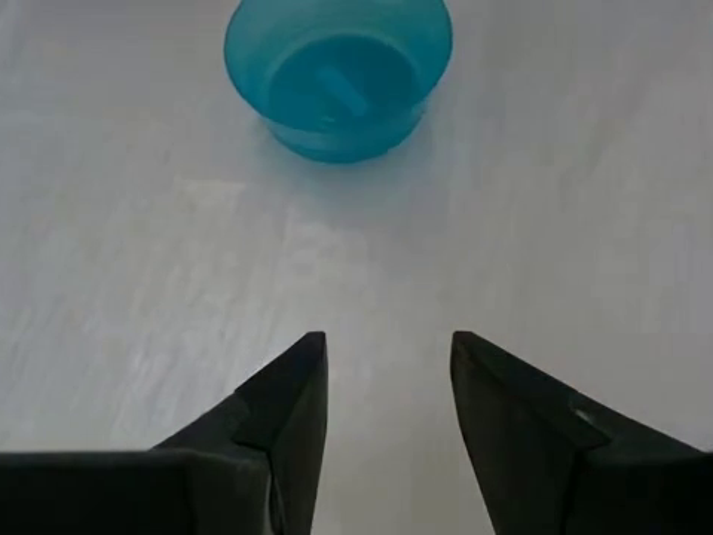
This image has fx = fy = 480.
Determine whether the bowl at pixel (337, 75) is within 500 mm of the end-effector fingertips. Yes.
